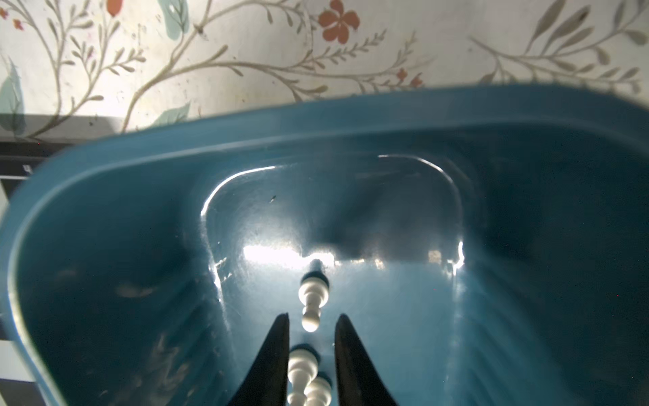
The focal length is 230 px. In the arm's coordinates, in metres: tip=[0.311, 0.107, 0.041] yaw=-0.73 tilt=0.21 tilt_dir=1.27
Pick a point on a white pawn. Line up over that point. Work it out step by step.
White pawn: at (314, 289)
Spot straight below the gripper: (312, 309)
Gap right in the picture ≈ -0.001 m
Gap up in the picture ≈ 0.001 m
Picture right, in the arm's axes = (cos(yaw), sin(yaw)) = (cos(-0.73), sin(-0.73)) = (0.745, -0.667)
Picture up, in the arm's axes = (-sin(yaw), cos(yaw)) = (0.667, 0.745)
Move = gap right × picture right + gap up × picture up = -0.001 × (0.745, -0.667) + 0.001 × (0.667, 0.745) = (0.000, 0.001) m
Goal = tip + move = (0.311, 0.107) + (0.000, 0.001) = (0.311, 0.108) m
Distance to move = √(0.000² + 0.001²) = 0.001 m
Lined up to begin with (within 0.02 m)? 0.001 < 0.02, so yes
